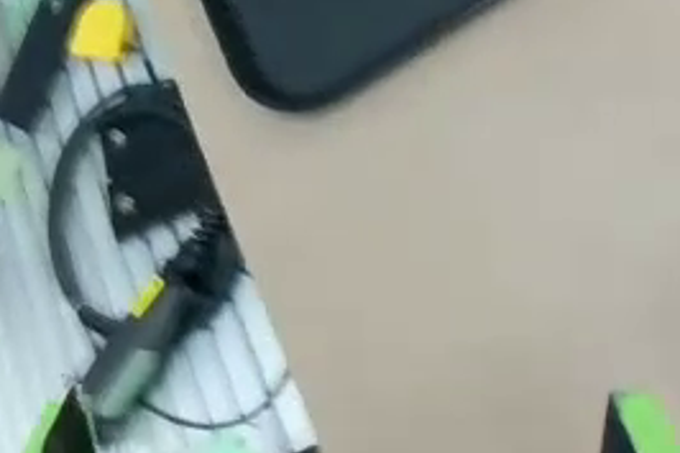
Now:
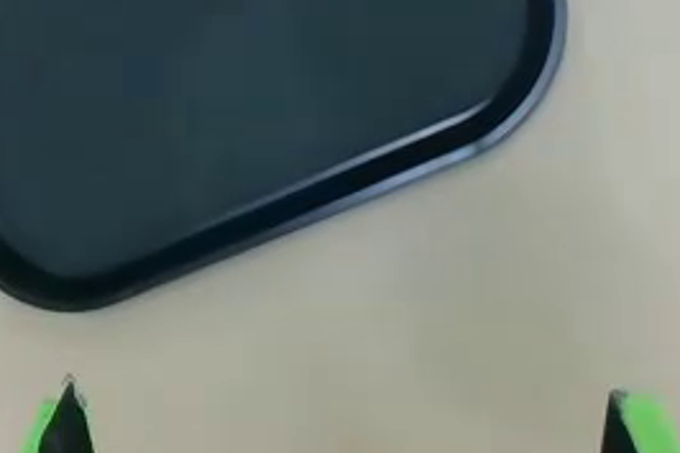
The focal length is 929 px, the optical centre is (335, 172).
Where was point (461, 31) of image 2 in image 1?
out of view
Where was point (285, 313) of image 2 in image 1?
[449, 88]
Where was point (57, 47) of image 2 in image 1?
out of view
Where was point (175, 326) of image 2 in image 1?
[380, 112]
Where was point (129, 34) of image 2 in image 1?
out of view
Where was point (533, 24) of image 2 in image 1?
out of view
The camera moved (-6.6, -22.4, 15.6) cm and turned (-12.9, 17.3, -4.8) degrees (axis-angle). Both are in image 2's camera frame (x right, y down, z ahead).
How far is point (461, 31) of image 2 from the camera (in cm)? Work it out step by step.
Match in image 1: out of view, so can't triangulate
Depth ~ 34.3 cm
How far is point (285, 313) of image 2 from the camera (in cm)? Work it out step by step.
Match in image 1: (449, 88)
Lens distortion: small
Without the rotation = (449, 88) rotated by (12.9, -17.3, 4.8) degrees = (180, -136)
Shift in y = -136 - 313 = -449 px
Pixels from centre = -136 - 172 = -308 px
Depth = (focal length * move down - pixels from centre * move ahead) / shift = (929 * (-22.4) - (-308) * 15.6) / (-449) = (-20809.6 - (-4804.8)) / (-449) = -16004.8 / (-449) = 35.6 cm
